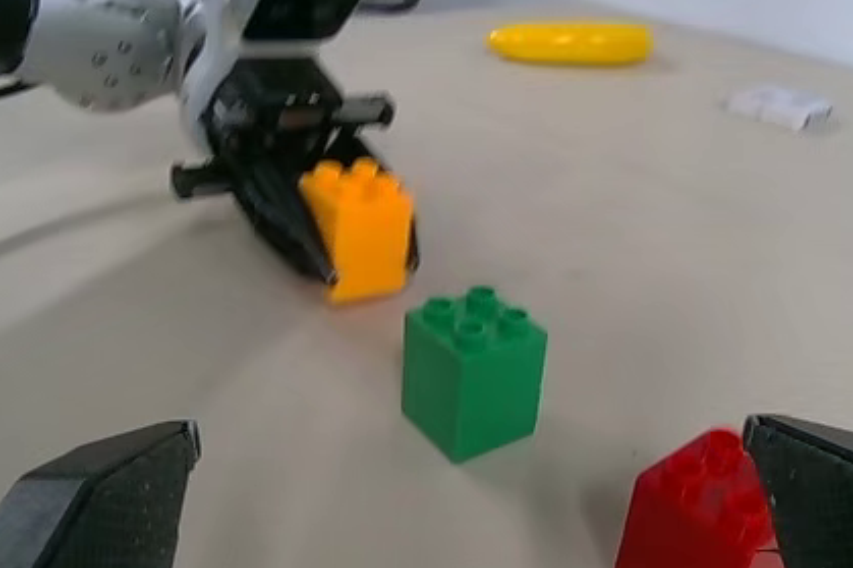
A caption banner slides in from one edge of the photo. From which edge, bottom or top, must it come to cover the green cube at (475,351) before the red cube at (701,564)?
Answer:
top
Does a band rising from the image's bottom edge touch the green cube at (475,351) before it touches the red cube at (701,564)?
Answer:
no
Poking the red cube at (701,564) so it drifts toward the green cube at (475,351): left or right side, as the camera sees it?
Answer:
right
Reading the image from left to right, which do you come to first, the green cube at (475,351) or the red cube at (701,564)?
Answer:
the green cube
